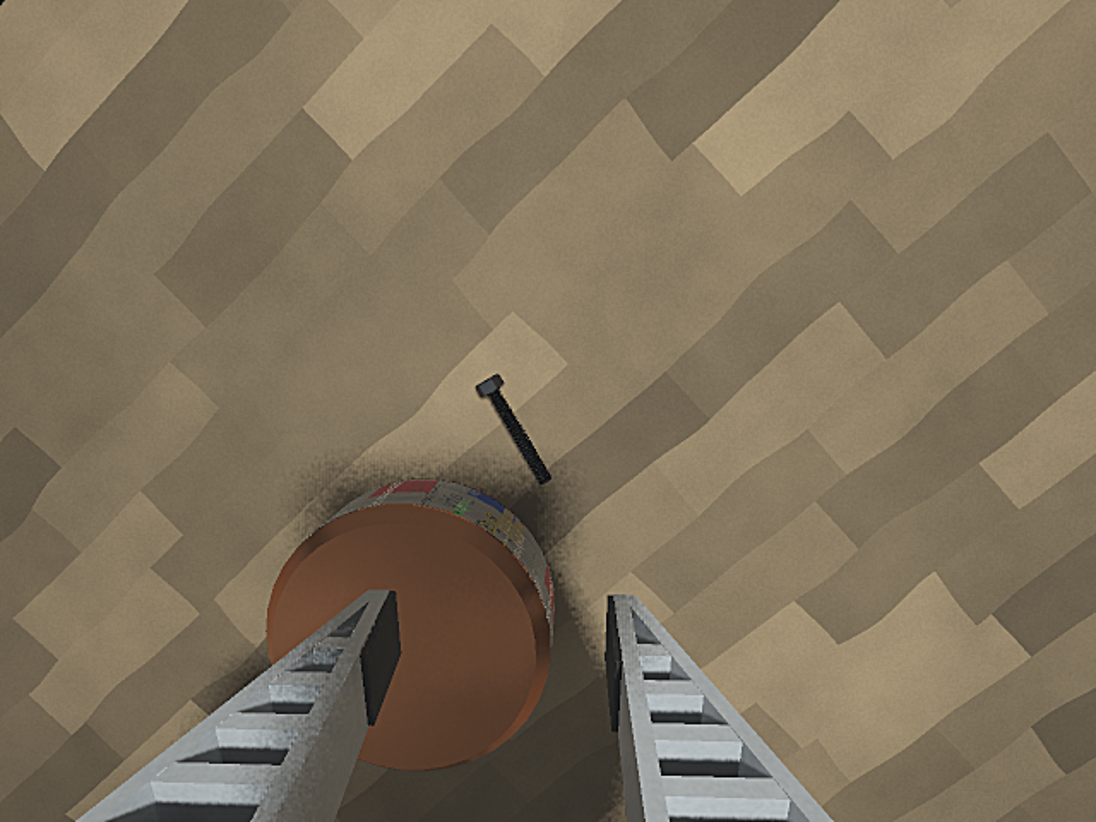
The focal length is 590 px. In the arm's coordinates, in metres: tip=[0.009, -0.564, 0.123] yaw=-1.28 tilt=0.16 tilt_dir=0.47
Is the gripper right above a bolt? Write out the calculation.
Bolt: at (514, 427)
Where the gripper would land: (537, 480)
Error right in the image ≈ -0.008 m
Error up in the image ≈ 0.019 m
Image right, in the arm's axes = (cos(yaw), sin(yaw)) = (cos(-1.28), sin(-1.28)) = (0.287, -0.958)
Image up, in the arm's axes = (-sin(yaw), cos(yaw)) = (0.958, 0.287)
Move = error right × image right + error up × image up = -0.008 × (0.287, -0.958) + 0.019 × (0.958, 0.287) = (0.016, 0.013) m
Target = tip + move = (0.009, -0.564) + (0.016, 0.013) = (0.025, -0.551) m
Length of the move = √(0.016² + 0.013²) = 0.021 m
Lined up (within 0.02 m)? 0.021 ≥ 0.02, so no
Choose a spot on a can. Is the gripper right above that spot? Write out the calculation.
Can: at (446, 612)
Where the gripper would land: (537, 480)
Error right in the image ≈ -0.023 m
Error up in the image ≈ -0.029 m
Image right, in the arm's axes = (cos(yaw), sin(yaw)) = (cos(-1.28), sin(-1.28)) = (0.287, -0.958)
Image up, in the arm's axes = (-sin(yaw), cos(yaw)) = (0.958, 0.287)
Move = error right × image right + error up × image up = -0.023 × (0.287, -0.958) + (-0.029) × (0.958, 0.287) = (-0.034, 0.014) m
Target = tip + move = (0.009, -0.564) + (-0.034, 0.014) = (-0.025, -0.550) m
Length of the move = √((-0.034)² + 0.014²) = 0.037 m
Lined up (within 0.02 m)? 0.037 ≥ 0.02, so no
